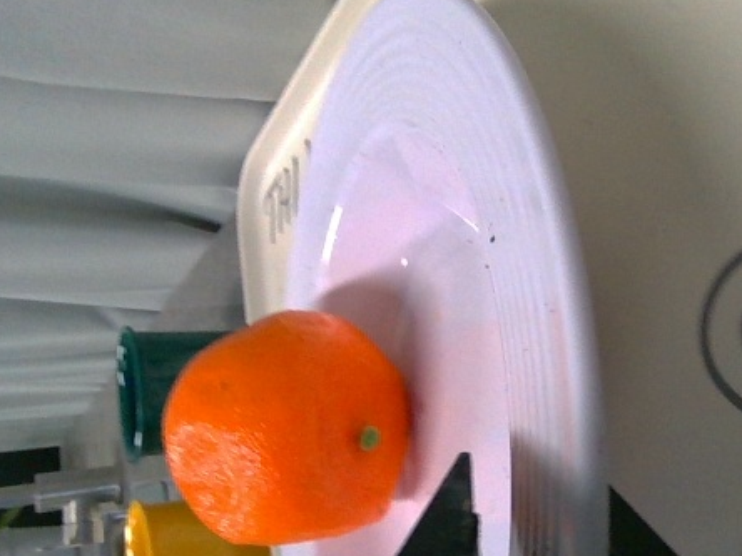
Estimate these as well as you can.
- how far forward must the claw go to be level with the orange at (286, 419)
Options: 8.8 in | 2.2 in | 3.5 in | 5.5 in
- 2.2 in
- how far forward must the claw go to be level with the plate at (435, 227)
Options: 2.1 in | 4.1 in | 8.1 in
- 4.1 in
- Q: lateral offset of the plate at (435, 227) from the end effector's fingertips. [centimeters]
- Left by 1.2 cm
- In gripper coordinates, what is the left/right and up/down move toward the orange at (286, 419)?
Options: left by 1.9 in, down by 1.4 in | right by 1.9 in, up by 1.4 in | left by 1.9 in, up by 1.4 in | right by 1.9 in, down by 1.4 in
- left by 1.9 in, down by 1.4 in
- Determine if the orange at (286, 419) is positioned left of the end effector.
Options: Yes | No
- Yes
